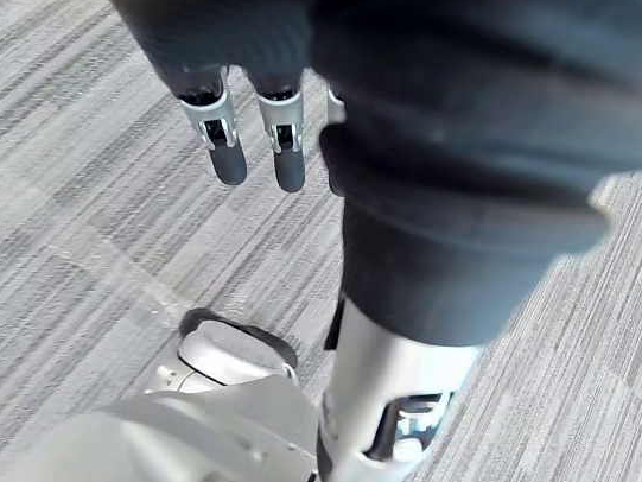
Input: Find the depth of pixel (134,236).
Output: I'd estimate 0.53 metres.
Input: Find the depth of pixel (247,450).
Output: I'd estimate 0.20 metres.
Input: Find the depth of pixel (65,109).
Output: I'd estimate 0.53 metres.
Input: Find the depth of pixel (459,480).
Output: I'd estimate 0.65 metres.
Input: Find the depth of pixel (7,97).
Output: I'd estimate 0.51 metres.
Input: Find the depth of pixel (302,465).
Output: I'd estimate 0.21 metres.
